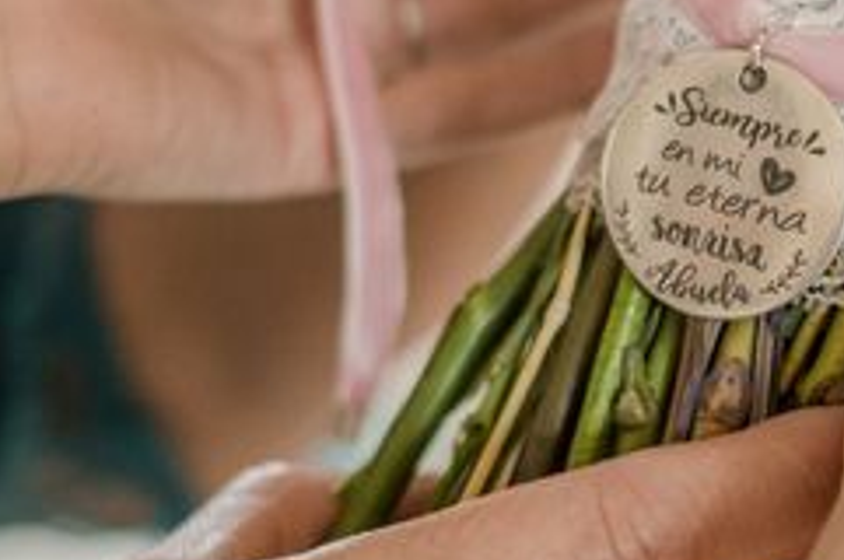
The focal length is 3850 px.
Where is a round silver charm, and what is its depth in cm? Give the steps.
Location: (726, 183)
Opposite edges: (719, 316), (733, 50)
Size in the image = √((733 - 719)² + (316 - 50)²) = 266 px
Physical size ≈ 3.0 cm
Distance = focal length · physical size / size in the image = 3850 · 3.0 / 266 = 43.4 cm
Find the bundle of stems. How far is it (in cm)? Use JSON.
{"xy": [597, 383], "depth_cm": 43.9}
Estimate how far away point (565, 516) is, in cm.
40.3
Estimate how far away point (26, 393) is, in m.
0.562
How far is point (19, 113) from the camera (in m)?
0.476
